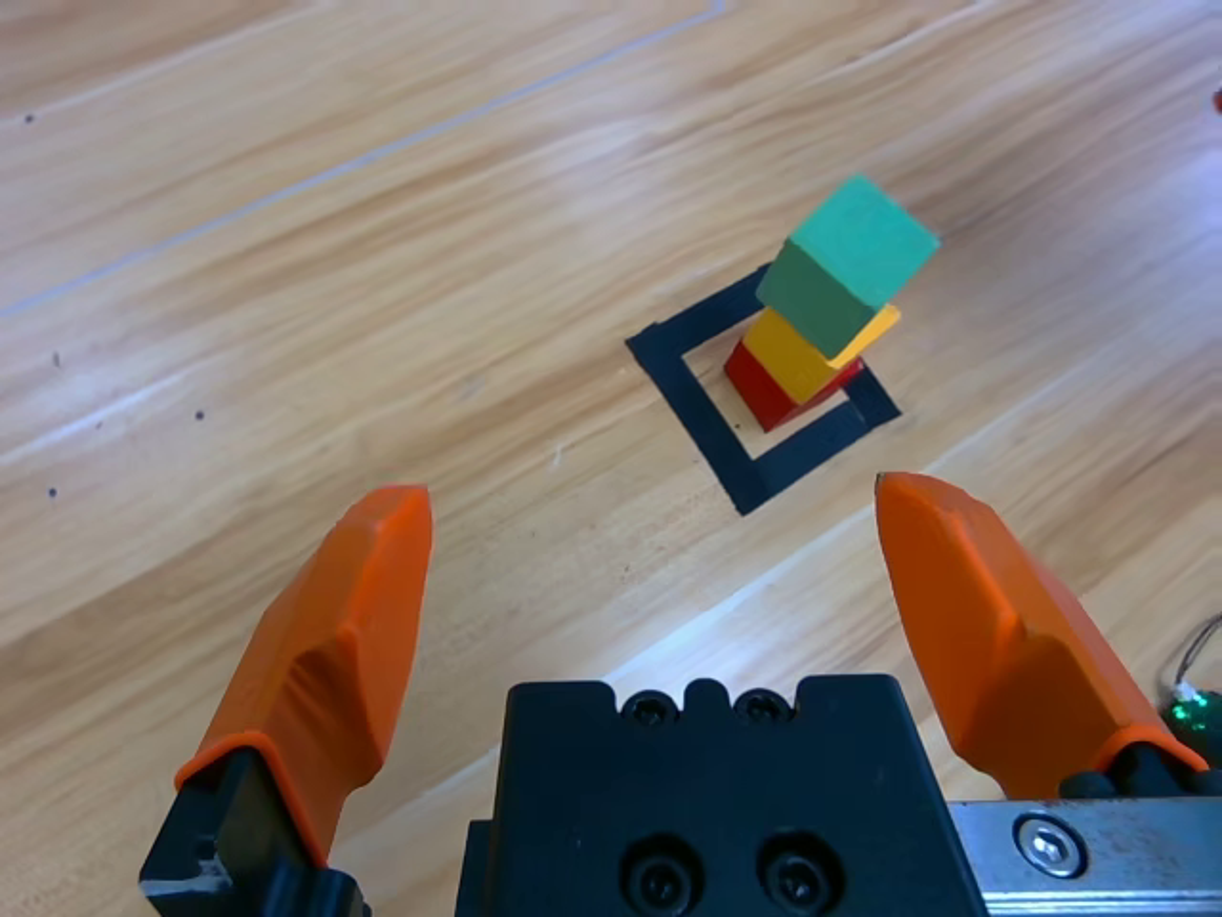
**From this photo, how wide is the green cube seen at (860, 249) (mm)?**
55 mm.

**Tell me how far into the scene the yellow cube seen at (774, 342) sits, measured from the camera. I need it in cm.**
31.4 cm.

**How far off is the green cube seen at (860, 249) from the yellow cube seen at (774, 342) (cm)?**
6.2 cm.

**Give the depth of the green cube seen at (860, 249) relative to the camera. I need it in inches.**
10.2 in.

